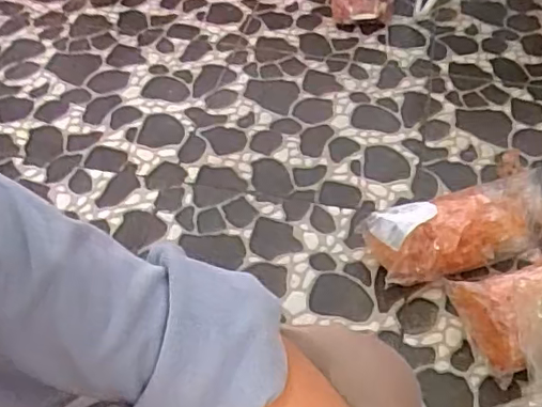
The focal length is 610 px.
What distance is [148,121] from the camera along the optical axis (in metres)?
1.051

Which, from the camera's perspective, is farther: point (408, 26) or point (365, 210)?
point (408, 26)

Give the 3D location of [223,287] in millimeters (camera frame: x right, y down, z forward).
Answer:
(-23, 43, 313)

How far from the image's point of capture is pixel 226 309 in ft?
0.983

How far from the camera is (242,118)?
3.477 feet

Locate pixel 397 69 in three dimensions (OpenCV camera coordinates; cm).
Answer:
(24.1, -25.3, 115.0)

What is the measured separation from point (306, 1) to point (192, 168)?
1.603 feet

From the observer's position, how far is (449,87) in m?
1.129

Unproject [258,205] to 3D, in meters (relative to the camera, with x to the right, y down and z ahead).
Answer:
(-0.018, 0.003, 0.950)

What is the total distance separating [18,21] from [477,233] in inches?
36.02

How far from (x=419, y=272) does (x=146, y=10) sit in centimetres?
77.5

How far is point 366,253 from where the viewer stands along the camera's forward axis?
0.880m

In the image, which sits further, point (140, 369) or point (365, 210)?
point (365, 210)

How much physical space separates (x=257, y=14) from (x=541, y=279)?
0.793 meters

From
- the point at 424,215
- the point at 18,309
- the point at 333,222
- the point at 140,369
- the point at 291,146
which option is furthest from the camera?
the point at 291,146

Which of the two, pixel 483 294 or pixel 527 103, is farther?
pixel 527 103

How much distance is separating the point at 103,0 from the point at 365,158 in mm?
644

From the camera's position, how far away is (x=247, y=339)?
293mm

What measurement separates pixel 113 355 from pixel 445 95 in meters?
0.970

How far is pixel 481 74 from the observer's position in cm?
114.8

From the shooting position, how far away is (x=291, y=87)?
1127 mm

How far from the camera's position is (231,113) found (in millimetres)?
1075

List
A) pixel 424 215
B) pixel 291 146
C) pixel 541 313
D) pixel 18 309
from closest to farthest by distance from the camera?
pixel 18 309 < pixel 541 313 < pixel 424 215 < pixel 291 146
